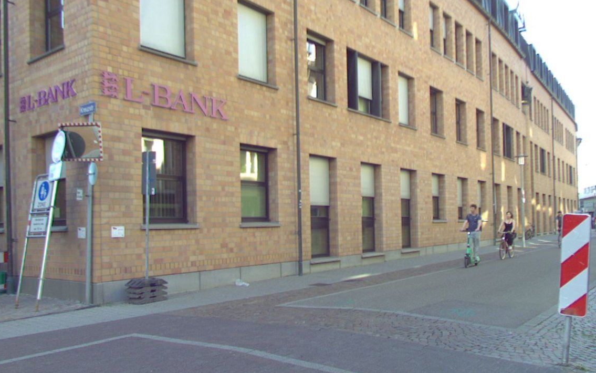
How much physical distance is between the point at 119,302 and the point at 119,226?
4.95 ft

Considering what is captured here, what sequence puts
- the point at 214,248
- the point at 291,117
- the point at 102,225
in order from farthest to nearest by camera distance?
the point at 291,117
the point at 214,248
the point at 102,225

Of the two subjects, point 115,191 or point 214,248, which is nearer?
point 115,191

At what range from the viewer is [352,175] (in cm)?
1775

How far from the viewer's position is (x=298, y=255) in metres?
15.1

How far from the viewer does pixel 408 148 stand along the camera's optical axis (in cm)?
2126

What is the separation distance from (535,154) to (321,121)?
106 ft

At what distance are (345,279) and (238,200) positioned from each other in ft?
13.0

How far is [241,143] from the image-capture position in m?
13.5

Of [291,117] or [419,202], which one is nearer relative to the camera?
[291,117]

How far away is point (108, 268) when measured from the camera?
1027cm

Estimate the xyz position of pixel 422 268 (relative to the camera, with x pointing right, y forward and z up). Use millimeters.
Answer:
(4224, 17725, -2700)

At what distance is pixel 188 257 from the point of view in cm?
1187

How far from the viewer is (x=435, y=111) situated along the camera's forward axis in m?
24.5

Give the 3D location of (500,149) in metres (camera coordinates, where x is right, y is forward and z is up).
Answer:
(12.10, 31.63, 2.13)

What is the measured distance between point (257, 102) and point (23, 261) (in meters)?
6.89

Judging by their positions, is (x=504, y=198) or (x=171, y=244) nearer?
(x=171, y=244)

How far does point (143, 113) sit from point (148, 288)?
11.8 ft

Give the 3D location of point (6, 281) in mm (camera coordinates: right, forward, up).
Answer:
(-6948, 12277, -2205)

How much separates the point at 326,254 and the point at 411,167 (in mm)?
6402

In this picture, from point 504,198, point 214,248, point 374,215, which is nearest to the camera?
point 214,248

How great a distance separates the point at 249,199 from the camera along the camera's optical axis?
47.5 ft

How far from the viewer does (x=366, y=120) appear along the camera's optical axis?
18.8 meters
